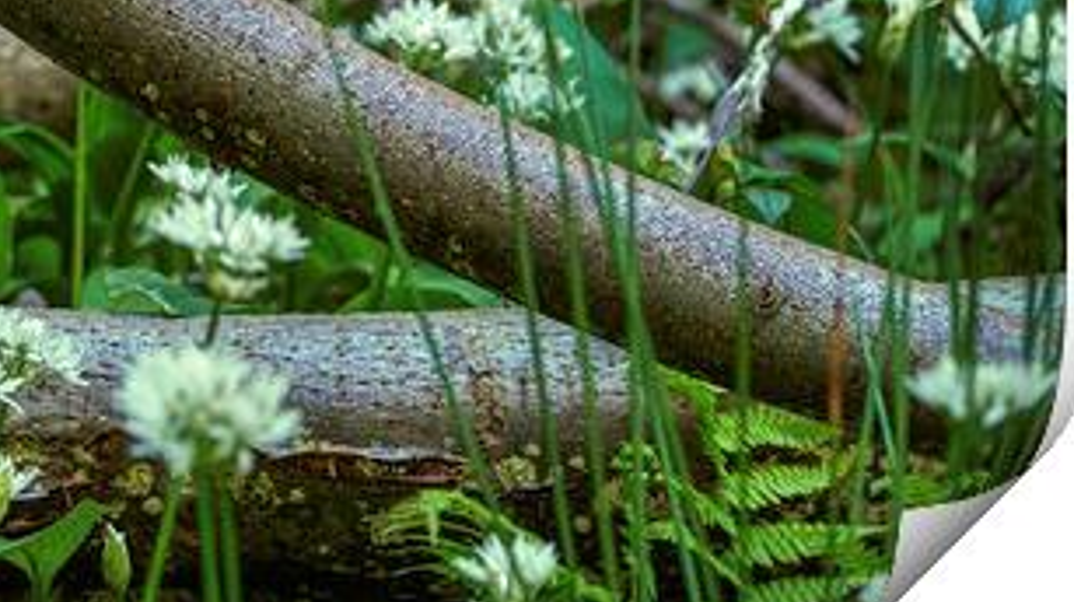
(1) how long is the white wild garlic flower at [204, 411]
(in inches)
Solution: 1.7
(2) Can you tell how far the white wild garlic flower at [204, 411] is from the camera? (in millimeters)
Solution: 905
